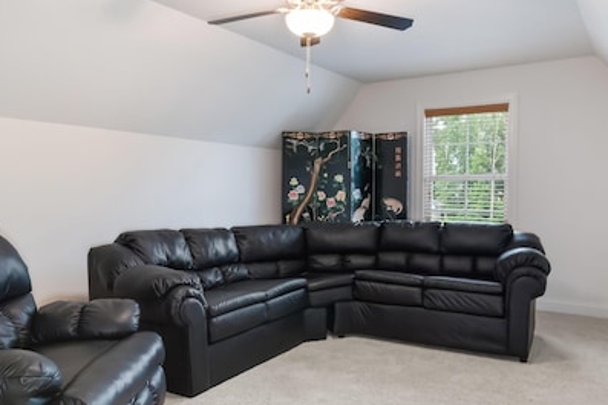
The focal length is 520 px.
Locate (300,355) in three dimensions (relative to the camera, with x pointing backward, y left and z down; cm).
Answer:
(-404, 3, 118)

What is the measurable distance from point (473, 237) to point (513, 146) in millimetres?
1533

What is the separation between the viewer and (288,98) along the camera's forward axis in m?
5.65

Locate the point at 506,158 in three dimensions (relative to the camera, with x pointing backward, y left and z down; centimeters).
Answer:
(-575, -221, -48)

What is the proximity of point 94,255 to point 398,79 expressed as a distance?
4.14 metres

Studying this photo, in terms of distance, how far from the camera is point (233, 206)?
5726mm

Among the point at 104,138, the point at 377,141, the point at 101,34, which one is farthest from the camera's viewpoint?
the point at 377,141

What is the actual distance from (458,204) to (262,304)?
3177 millimetres

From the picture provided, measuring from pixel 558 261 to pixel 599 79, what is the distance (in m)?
1.86

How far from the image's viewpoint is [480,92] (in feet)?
19.1

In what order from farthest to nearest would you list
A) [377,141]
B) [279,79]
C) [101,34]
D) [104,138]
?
[377,141], [279,79], [104,138], [101,34]

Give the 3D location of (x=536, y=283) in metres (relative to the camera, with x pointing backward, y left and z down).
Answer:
(-3.90, -1.72, 0.59)

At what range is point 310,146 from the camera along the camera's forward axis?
6.05 m

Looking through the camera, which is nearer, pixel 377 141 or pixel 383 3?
pixel 383 3

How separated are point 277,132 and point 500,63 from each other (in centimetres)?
252

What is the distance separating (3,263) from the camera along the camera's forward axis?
2.67m

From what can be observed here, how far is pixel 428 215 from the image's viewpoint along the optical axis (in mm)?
6280

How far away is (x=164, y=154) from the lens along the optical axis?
488 centimetres

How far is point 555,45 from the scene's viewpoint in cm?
482

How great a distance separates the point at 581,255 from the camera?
5.35 m

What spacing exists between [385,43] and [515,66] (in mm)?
1769

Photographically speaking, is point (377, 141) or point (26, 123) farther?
point (377, 141)

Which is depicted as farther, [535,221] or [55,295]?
[535,221]
